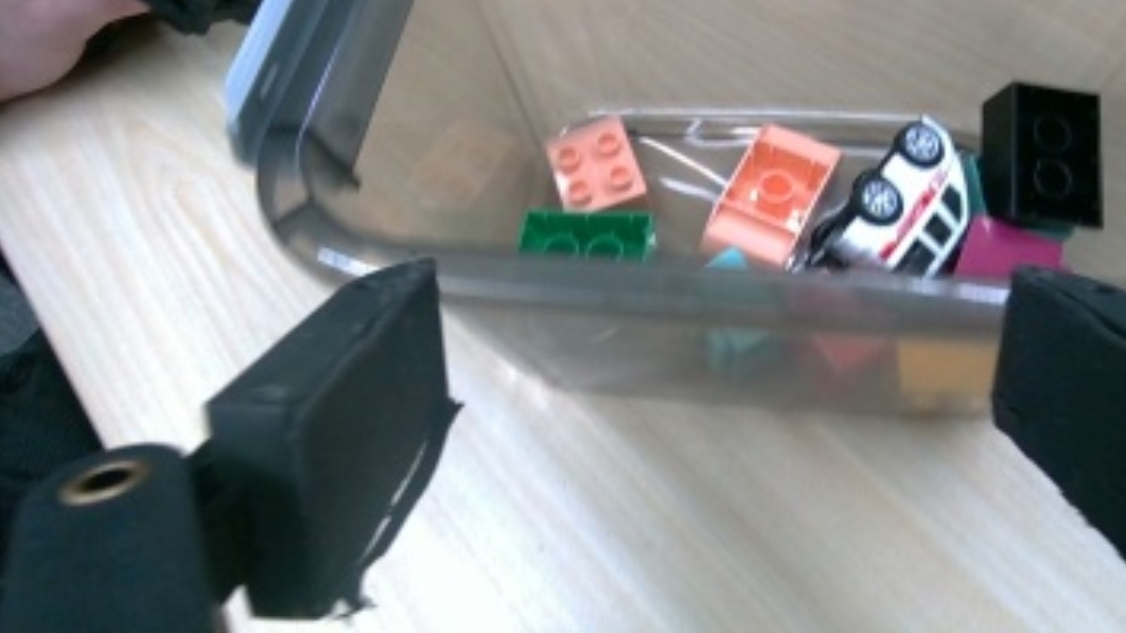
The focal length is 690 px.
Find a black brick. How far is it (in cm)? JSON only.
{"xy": [1041, 154], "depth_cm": 22.6}
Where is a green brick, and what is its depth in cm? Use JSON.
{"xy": [583, 236], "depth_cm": 25.9}
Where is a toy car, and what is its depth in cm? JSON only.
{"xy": [901, 208], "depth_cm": 22.3}
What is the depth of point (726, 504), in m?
0.228
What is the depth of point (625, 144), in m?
0.273
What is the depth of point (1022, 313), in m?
0.090
